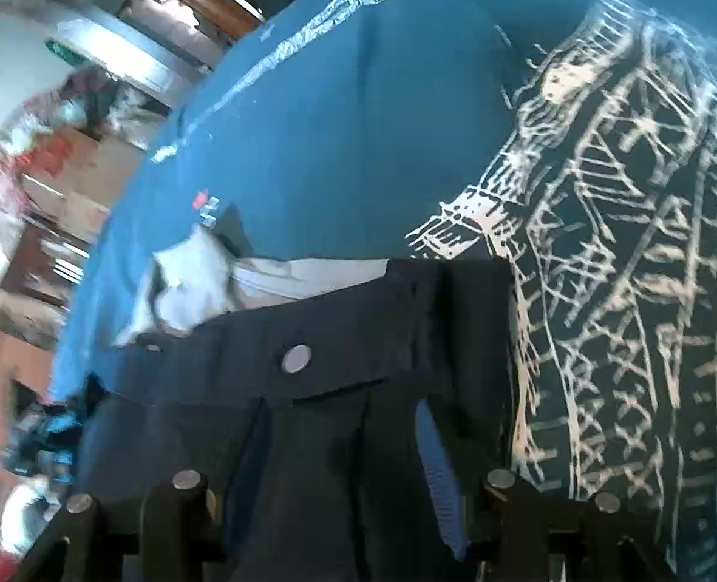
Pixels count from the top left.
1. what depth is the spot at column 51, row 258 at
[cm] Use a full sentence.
The range from the camera to the spot at column 51, row 258 is 133.1 centimetres.
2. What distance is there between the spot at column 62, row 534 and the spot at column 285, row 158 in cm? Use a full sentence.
The distance separating the spot at column 62, row 534 and the spot at column 285, row 158 is roughly 29.8 centimetres.
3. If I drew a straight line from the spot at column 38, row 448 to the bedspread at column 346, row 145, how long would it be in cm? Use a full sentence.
The distance separating the spot at column 38, row 448 and the bedspread at column 346, row 145 is roughly 51.0 centimetres.
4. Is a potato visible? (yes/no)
No.
